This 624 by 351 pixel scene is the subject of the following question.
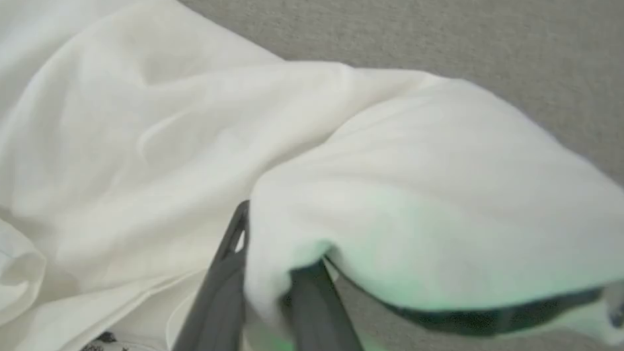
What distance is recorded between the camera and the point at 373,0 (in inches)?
7.79

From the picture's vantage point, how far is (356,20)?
19.3 centimetres

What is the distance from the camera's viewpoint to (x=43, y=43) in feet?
0.40

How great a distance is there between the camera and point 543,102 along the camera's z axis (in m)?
0.20

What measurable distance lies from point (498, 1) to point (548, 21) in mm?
32

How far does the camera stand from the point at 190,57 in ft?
0.47

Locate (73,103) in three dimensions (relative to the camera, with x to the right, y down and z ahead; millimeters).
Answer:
(-103, -31, 128)

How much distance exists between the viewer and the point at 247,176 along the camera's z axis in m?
0.13

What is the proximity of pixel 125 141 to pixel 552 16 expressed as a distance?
255 millimetres

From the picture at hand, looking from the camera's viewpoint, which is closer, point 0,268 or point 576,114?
point 0,268

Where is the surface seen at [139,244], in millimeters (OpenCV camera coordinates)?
(-76, 31, 137)

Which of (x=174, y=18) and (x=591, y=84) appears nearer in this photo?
(x=174, y=18)

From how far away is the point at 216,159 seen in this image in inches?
5.40

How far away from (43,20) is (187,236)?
0.11 metres

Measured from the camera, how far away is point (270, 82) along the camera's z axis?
142 mm

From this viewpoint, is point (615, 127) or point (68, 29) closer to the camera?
point (68, 29)

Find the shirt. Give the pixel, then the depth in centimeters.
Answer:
(112, 129), 13.2 centimeters
